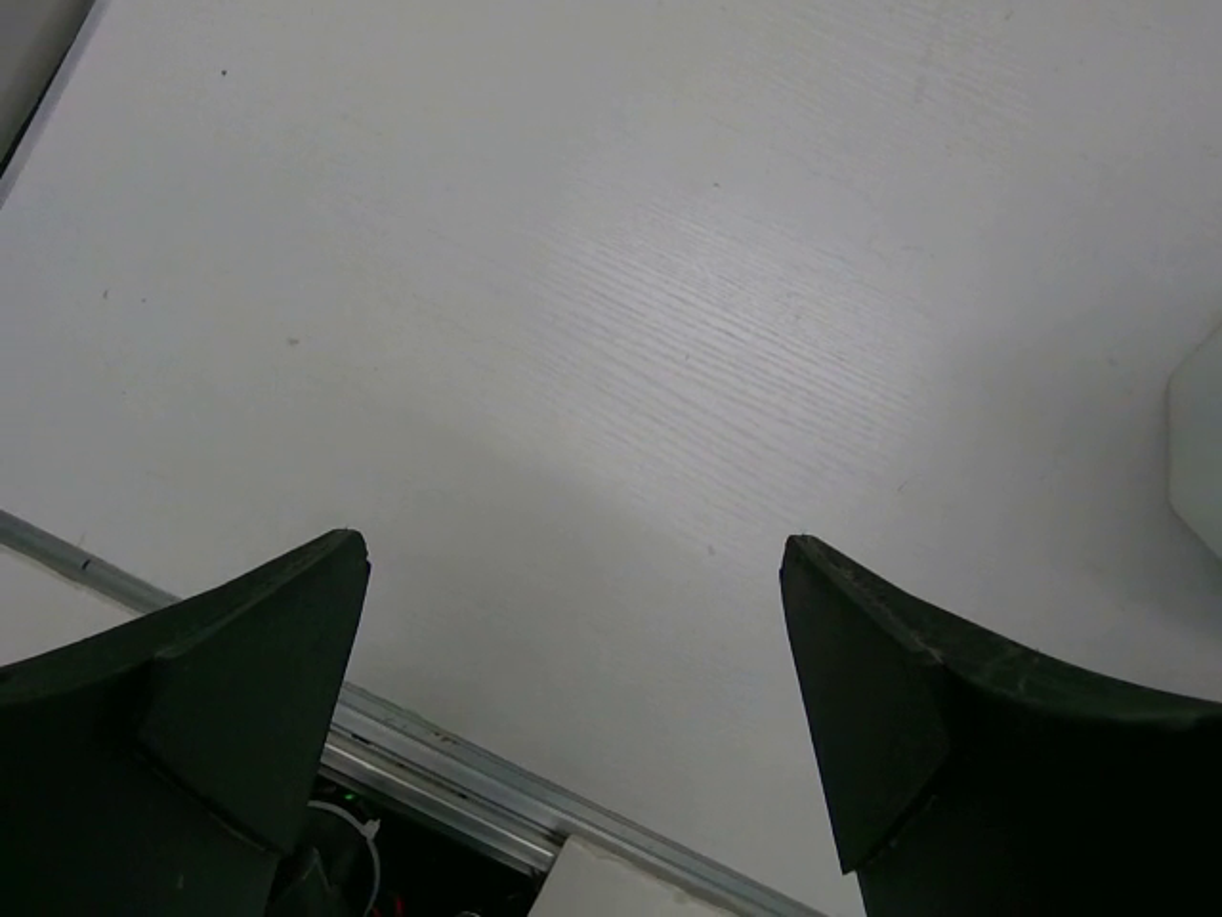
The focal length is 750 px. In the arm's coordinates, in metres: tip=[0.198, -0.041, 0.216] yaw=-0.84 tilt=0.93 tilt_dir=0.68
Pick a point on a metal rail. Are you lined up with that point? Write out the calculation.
Metal rail: pixel (478, 774)
Going straight down, the gripper lands at: (559, 519)
Error right in the image ≈ -0.038 m
Error up in the image ≈ -0.122 m
Image right, in the arm's axes = (cos(yaw), sin(yaw)) = (cos(-0.84), sin(-0.84)) = (0.667, -0.745)
Image up, in the arm's axes = (-sin(yaw), cos(yaw)) = (0.745, 0.667)
Move = error right * image right + error up * image up = -0.038 * (0.667, -0.745) + (-0.122) * (0.745, 0.667) = (-0.116, -0.053) m
Goal = tip + move = (0.198, -0.041) + (-0.116, -0.053) = (0.082, -0.094) m
Distance to move = sqrt((-0.116)^2 + (-0.053)^2) = 0.128 m
Lined up (within 0.02 m)? 0.128 >= 0.02, so no
